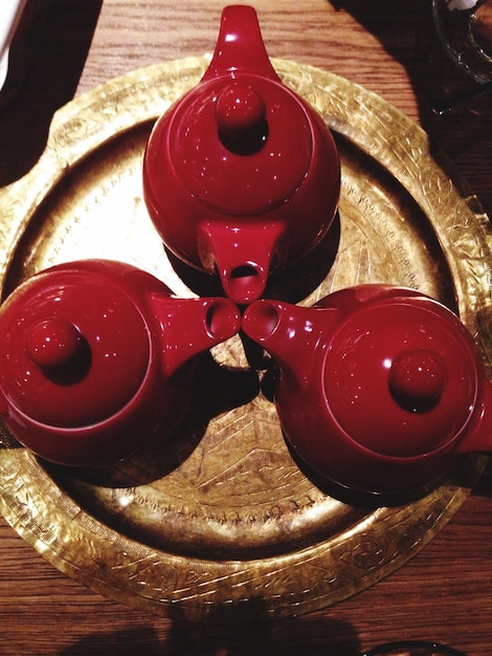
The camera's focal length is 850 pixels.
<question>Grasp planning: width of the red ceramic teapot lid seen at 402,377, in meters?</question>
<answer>Approx. 0.090 m</answer>
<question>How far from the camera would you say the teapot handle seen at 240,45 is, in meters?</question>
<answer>Approx. 0.552 m</answer>
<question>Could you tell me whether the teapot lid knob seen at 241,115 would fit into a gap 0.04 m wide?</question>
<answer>Yes</answer>
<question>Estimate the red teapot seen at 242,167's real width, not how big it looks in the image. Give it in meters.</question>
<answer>Approx. 0.122 m</answer>
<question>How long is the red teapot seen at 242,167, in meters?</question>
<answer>Approx. 0.186 m</answer>
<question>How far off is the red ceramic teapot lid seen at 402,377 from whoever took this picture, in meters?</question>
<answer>Approx. 0.470 m</answer>
